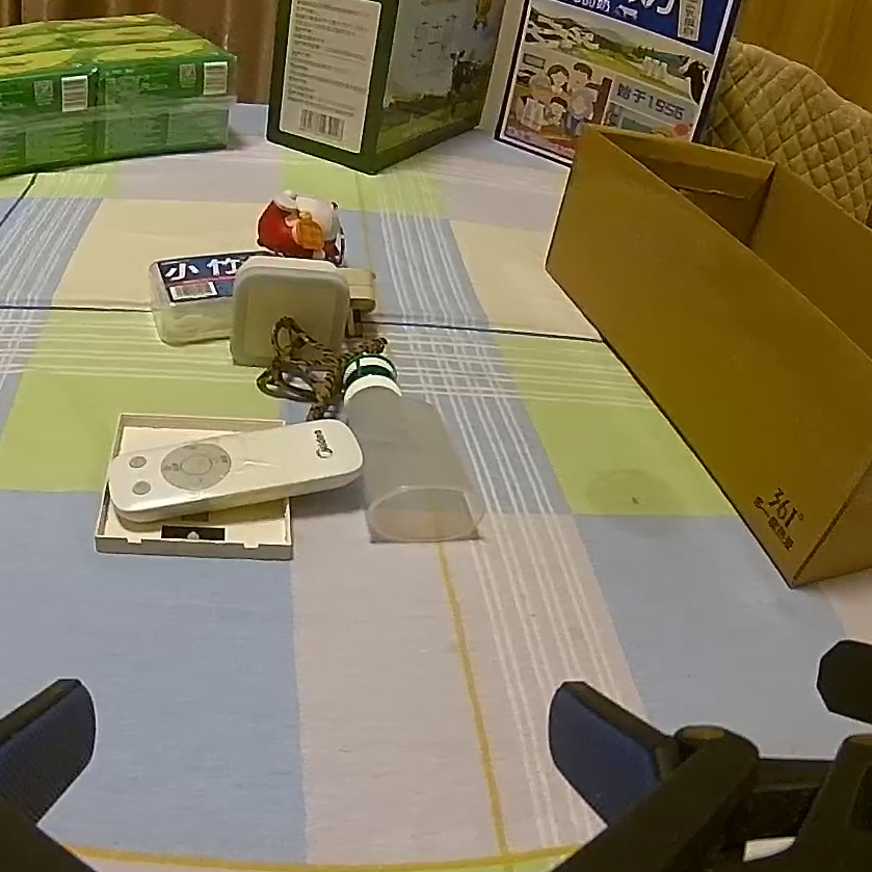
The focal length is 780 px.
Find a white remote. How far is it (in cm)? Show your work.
Location: (312, 456)
Edges: (109, 493), (358, 446)
Size in the image = sqrt((358 - 109)^2 + (493 - 446)^2) = 253 px
Physical size ≈ 11.8 cm
Distance = focal length * physical size / size in the image = 780 * 11.8 / 253 = 36.4 cm
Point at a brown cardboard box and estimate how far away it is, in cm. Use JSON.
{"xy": [861, 419], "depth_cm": 30.7}
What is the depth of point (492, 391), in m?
0.463
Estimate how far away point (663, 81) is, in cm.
67.6
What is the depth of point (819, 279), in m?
0.533
